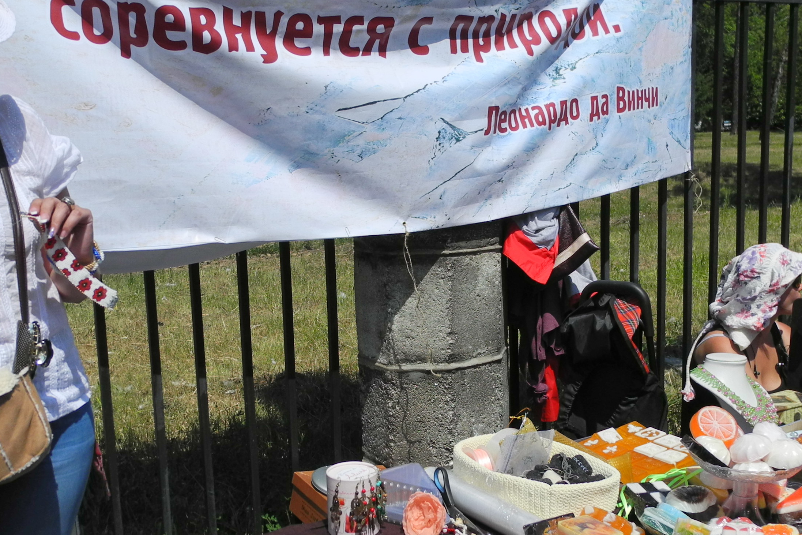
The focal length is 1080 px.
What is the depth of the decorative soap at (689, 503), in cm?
177.1
